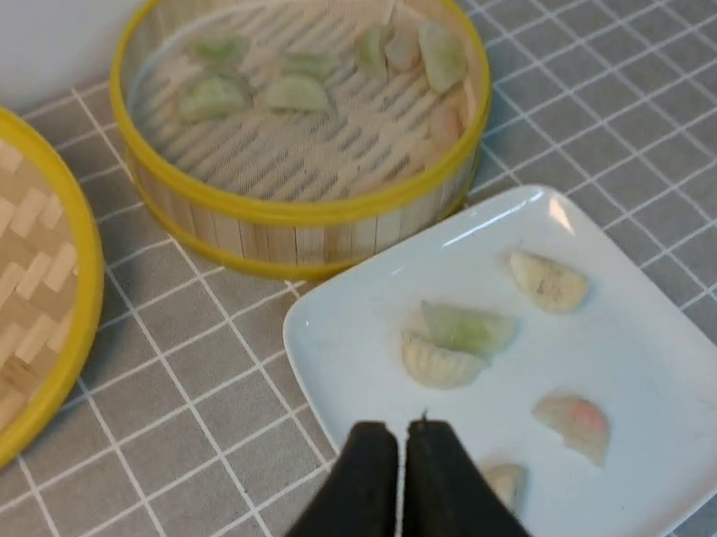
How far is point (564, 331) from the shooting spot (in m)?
0.537

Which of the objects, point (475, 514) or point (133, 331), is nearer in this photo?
point (475, 514)

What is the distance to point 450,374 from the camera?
1.638 ft

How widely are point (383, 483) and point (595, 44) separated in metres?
0.686

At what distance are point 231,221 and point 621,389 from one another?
10.47 inches

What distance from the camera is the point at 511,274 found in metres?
0.560

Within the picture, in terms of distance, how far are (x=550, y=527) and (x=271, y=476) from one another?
0.529 ft

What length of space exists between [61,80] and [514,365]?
1.352ft

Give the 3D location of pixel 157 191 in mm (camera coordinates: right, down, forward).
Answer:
(-132, -51, 550)

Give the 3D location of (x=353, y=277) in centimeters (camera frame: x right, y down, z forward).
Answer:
(-0.4, 0.6, 53.8)

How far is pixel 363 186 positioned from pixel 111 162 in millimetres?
191

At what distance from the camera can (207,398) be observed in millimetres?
507

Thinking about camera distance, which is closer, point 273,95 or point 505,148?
point 273,95

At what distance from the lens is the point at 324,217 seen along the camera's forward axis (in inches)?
20.03

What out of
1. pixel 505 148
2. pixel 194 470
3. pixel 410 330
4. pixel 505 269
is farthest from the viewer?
pixel 505 148

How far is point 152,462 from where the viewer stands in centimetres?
48.3

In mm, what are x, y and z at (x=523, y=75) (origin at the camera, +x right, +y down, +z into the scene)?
(138, -161, 687)

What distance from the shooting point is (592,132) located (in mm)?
651

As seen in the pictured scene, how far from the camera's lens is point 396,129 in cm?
60.3

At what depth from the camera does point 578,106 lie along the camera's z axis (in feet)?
2.188

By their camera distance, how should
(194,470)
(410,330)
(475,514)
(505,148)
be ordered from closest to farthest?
1. (475,514)
2. (194,470)
3. (410,330)
4. (505,148)

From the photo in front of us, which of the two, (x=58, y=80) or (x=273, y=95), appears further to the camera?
(x=58, y=80)

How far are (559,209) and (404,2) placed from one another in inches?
8.23
